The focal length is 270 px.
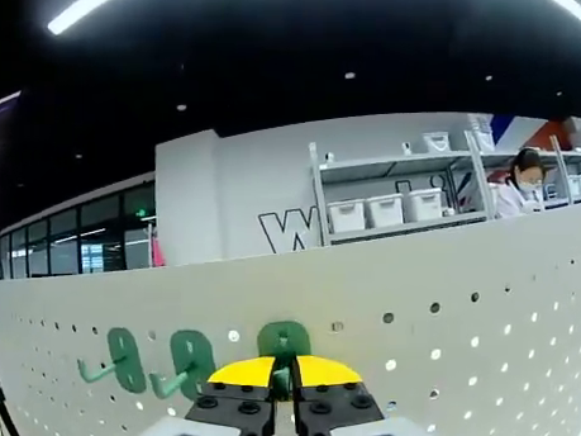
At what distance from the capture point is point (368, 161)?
7.057 feet

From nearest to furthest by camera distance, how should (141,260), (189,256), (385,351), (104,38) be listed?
(385,351) → (104,38) → (189,256) → (141,260)

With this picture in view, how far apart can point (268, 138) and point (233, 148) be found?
40.7cm

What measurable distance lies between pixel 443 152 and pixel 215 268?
2.54m

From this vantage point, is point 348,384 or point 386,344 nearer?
point 348,384

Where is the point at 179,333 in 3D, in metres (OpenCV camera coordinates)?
(-0.059, 0.061, 0.124)

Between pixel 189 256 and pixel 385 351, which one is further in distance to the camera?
pixel 189 256

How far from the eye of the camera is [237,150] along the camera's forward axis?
2852 mm

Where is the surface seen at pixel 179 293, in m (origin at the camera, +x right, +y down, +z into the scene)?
(-0.058, 0.039, 0.127)

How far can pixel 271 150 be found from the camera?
2811mm

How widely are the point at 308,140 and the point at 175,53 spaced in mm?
1615

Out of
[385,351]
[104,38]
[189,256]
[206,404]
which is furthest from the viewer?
[189,256]

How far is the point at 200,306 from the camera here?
0.410 ft

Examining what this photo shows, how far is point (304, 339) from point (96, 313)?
0.430ft

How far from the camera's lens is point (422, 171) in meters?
2.50

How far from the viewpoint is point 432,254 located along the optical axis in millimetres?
119

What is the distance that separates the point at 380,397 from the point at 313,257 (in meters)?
0.08

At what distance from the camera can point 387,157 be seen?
7.049ft

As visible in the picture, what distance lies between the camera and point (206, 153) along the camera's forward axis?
265.0 centimetres

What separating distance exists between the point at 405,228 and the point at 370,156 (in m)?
1.00

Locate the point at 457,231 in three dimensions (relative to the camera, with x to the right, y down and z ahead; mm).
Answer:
(87, 6, 120)

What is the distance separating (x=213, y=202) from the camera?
99.86 inches

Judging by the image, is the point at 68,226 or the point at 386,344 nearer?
the point at 386,344
